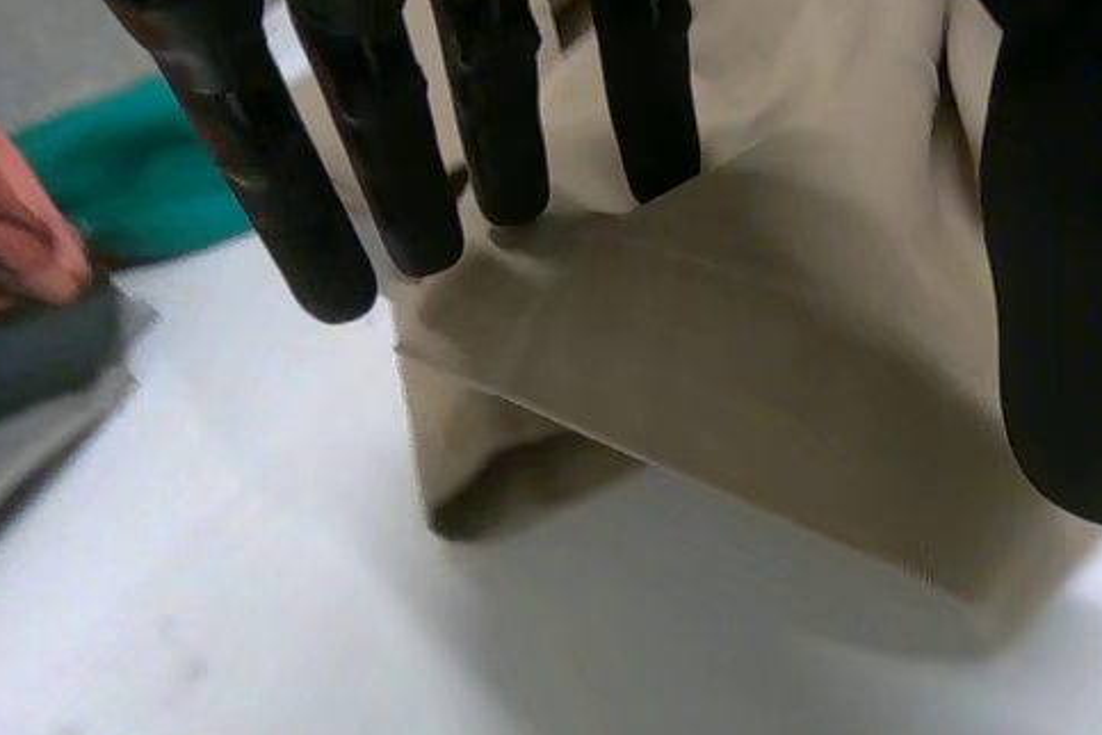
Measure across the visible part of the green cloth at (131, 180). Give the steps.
Actual span ≈ 7.9 cm
Edges: (87, 105), (175, 255)
Apparent span = √((175 - 87)² + (255 - 105)²) = 174 px
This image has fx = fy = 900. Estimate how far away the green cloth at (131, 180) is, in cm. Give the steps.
Distance = focal length × actual span / apparent span = 900 × 7.9 / 174 = 40.9 cm
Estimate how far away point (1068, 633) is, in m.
0.166
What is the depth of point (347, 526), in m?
0.234
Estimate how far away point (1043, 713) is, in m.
0.159
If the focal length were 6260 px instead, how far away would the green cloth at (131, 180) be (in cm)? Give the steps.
Distance = focal length × actual span / apparent span = 6260 × 7.9 / 174 = 284.2 cm
